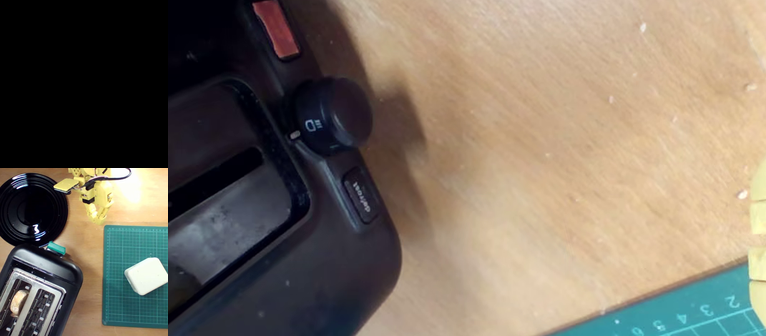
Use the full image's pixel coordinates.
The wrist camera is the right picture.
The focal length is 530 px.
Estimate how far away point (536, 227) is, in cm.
33.3
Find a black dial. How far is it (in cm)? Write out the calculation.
Position in the image: (330, 115)
Edges: (297, 125), (368, 103)
Size in pixels = sqrt((368 - 297)**2 + (125 - 103)**2) = 74 px
Real size ~ 3.9 cm
Distance = focal length * real size / size in pixels = 530 * 3.9 / 74 = 27.9 cm
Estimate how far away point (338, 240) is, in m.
0.29
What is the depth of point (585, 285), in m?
0.34
